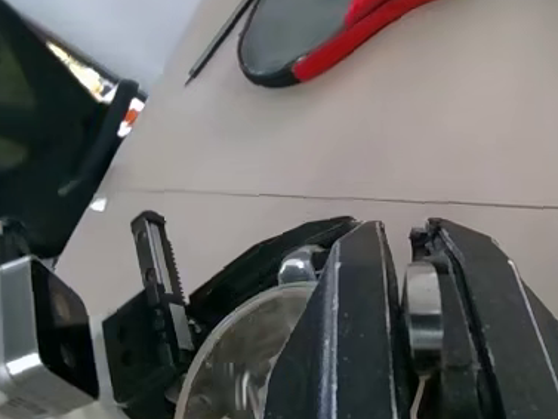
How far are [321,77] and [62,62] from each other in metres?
0.75

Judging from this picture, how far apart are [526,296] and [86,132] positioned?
1051 millimetres

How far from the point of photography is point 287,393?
0.06 metres

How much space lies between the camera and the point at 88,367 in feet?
0.66

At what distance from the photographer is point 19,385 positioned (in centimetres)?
17.6

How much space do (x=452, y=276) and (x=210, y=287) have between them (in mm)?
159

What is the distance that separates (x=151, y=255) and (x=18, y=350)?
0.193 feet

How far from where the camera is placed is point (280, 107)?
457 mm

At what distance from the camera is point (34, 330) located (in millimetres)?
177

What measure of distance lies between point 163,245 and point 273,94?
0.903 feet

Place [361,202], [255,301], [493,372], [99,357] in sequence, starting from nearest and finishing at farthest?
[493,372], [255,301], [99,357], [361,202]

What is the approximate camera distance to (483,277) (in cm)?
7.2

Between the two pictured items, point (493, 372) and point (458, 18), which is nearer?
point (493, 372)

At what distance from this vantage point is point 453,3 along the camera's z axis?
371 mm

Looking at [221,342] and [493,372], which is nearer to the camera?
[493,372]

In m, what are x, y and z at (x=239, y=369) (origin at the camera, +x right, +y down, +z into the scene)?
(-0.010, 0.043, 0.161)

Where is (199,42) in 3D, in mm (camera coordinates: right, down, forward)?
(-90, -193, 680)

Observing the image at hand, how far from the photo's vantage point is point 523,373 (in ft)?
0.19

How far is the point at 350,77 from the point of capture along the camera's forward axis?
0.41 meters

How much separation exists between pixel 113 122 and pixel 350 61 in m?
0.63

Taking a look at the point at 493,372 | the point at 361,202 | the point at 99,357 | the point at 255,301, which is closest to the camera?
the point at 493,372

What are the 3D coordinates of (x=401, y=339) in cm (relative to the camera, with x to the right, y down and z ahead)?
(1.4, 1.5, 6.7)

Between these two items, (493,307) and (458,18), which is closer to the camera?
(493,307)
